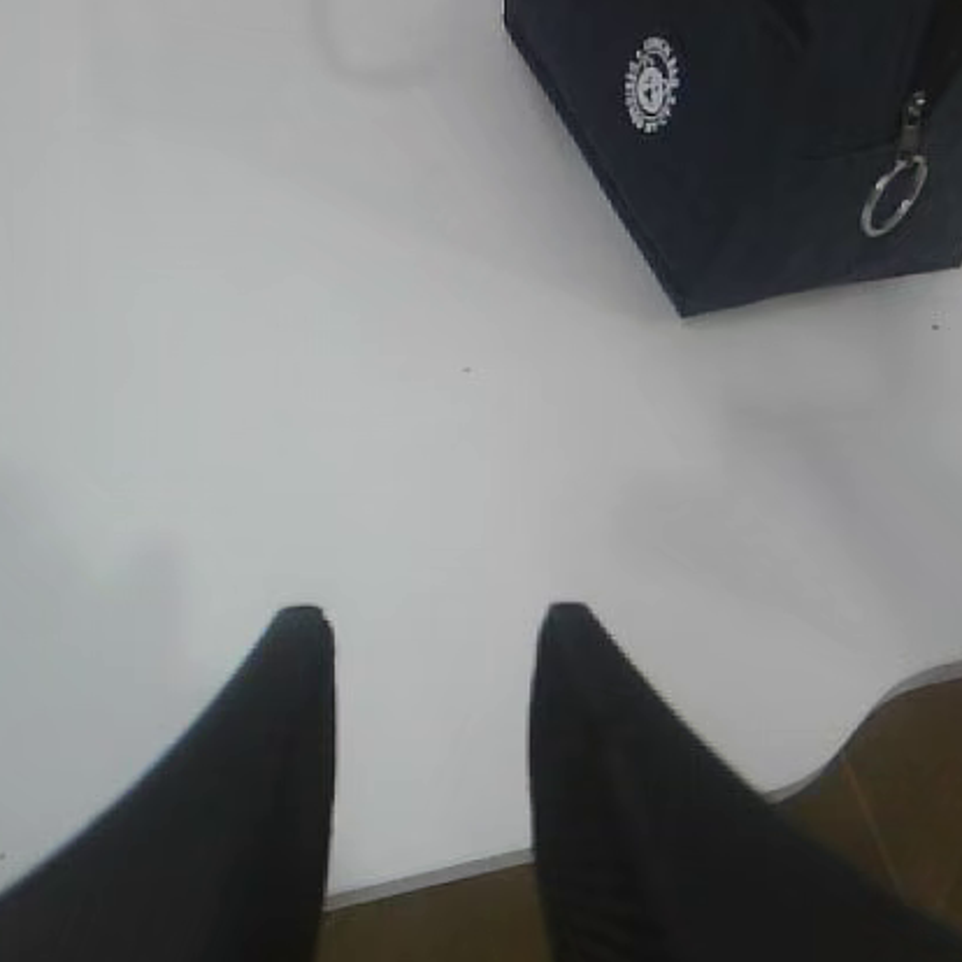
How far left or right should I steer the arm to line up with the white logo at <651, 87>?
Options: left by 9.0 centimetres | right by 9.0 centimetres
right by 9.0 centimetres
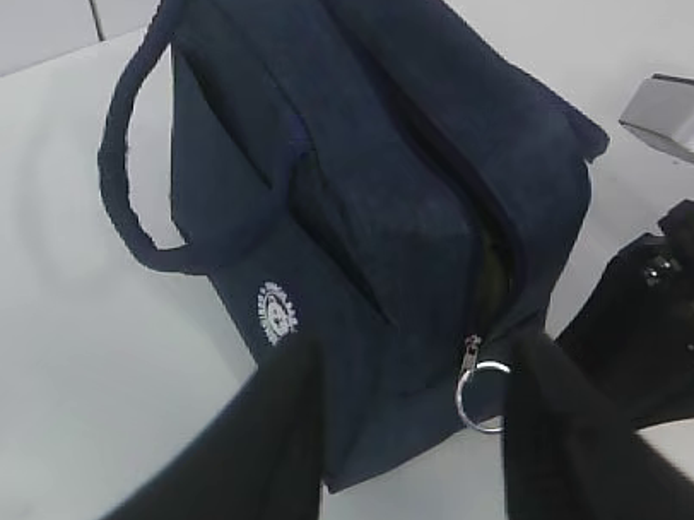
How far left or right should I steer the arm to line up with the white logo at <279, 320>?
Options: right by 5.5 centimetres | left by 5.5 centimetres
left by 5.5 centimetres
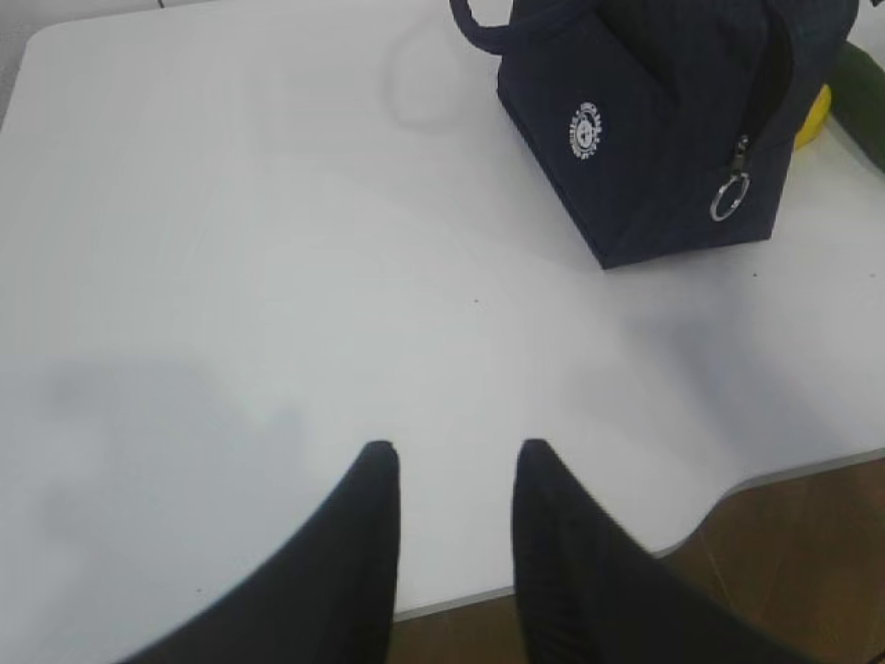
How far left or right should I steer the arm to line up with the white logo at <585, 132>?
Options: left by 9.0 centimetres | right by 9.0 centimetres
right by 9.0 centimetres
